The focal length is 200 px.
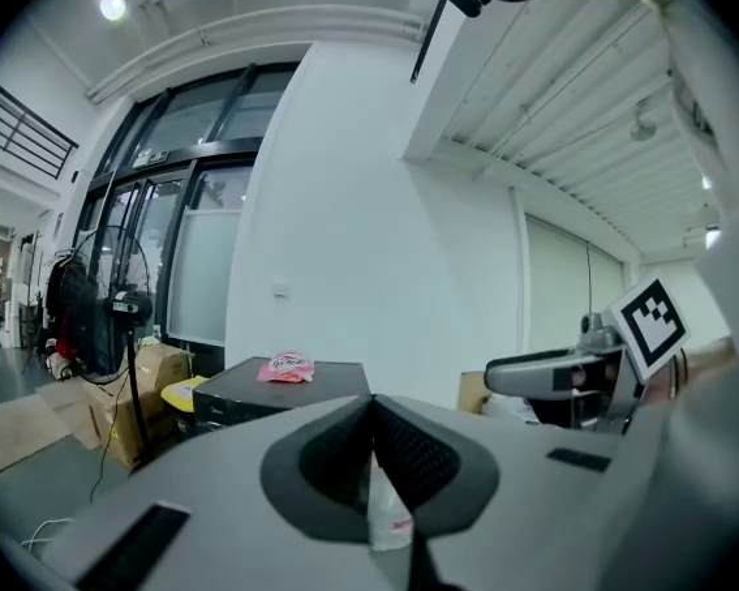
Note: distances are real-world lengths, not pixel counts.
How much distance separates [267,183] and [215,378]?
1358 millimetres

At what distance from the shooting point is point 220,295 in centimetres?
147.4

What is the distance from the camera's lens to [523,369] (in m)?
0.135

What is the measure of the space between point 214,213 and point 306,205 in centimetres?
107.2

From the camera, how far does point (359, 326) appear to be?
1.290 m

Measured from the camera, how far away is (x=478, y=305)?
1.425 meters

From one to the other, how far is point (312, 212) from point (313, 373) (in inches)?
42.27

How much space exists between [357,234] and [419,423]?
1.345 metres

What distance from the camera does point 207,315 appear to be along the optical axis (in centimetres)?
144.8

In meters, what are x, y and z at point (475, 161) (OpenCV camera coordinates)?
(0.915, -1.171, 1.399)

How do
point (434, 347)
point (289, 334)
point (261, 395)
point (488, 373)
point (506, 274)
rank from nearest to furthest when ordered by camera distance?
1. point (488, 373)
2. point (261, 395)
3. point (289, 334)
4. point (434, 347)
5. point (506, 274)

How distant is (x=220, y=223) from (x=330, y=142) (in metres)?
1.220

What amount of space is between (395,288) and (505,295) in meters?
0.976

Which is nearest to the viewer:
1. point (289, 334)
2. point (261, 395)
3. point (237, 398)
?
point (237, 398)

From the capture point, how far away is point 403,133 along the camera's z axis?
143.9 centimetres

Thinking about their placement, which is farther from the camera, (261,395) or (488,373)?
(261,395)

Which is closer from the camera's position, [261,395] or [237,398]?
[237,398]

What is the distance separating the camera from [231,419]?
0.464 metres

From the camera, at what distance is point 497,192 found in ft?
5.071

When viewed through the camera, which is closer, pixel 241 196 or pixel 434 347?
pixel 434 347

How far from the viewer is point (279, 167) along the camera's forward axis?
128.7cm

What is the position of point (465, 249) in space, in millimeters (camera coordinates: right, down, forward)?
(757, -361, 1437)

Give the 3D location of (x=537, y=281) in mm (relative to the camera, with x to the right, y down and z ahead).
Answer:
(1708, -151, 1643)
